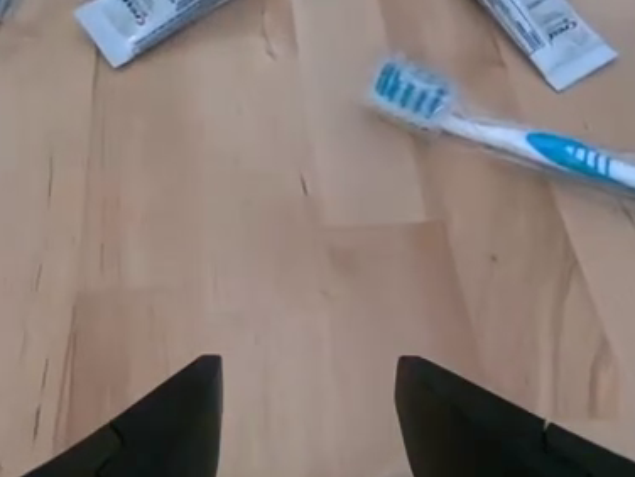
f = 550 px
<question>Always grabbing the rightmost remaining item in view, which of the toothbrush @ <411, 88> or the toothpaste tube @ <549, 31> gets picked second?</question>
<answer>The toothbrush.</answer>
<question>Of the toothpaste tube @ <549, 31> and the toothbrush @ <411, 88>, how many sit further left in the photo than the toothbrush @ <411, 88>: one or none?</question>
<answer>None.</answer>
